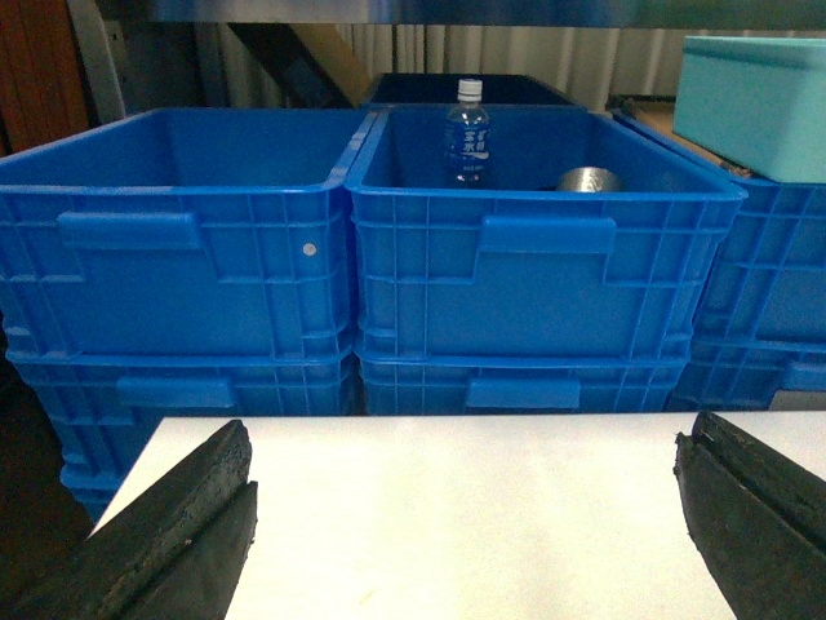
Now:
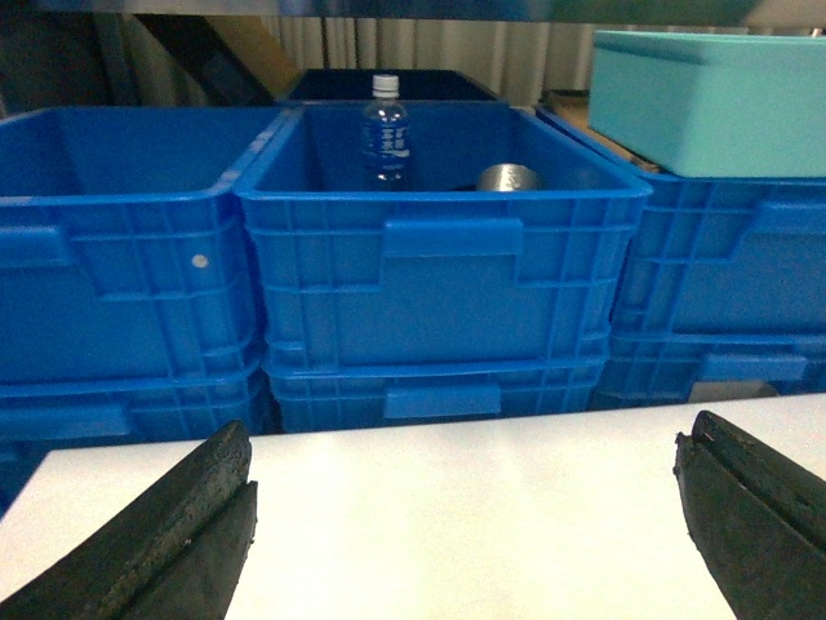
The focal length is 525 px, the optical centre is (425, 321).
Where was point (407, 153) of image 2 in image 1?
[487, 155]
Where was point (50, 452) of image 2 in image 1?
[163, 419]
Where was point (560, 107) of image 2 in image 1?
[641, 112]
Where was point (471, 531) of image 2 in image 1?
[554, 517]
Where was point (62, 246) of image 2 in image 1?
[195, 231]
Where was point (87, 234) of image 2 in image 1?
[214, 221]
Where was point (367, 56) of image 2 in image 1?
[435, 61]
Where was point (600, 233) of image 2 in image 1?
[692, 235]
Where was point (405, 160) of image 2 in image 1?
[485, 162]
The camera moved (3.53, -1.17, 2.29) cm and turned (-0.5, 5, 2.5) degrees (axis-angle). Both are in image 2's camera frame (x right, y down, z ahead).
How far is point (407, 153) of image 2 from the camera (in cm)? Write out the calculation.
In image 1: (487, 155)
Lens distortion: small
Corrected for the turn = (487, 155) rotated by (0.5, -5, -2.5) degrees = (434, 149)
Shift in x = 434 - 407 = 27 px
Pixels from centre = 434 - 425 = 9 px
Depth = (focal length * move right - pixels from centre * move ahead) / shift = (525 * 3.53 - 9 * 2.29) / 27 = (1853.25 - 20.61) / 27 = 1832.64 / 27 = 67.9 cm
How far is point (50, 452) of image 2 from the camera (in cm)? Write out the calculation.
In image 1: (163, 419)
Lens distortion: small
Corrected for the turn = (163, 419) rotated by (0.5, -5, -2.5) degrees = (108, 432)
Shift in x = 108 - 50 = 58 px
Pixels from centre = 108 - 425 = -317 px
Depth = (focal length * move right - pixels from centre * move ahead) / shift = (525 * 3.53 - (-317) * 2.29) / 58 = (1853.25 - (-725.93)) / 58 = 2579.18 / 58 = 44.5 cm
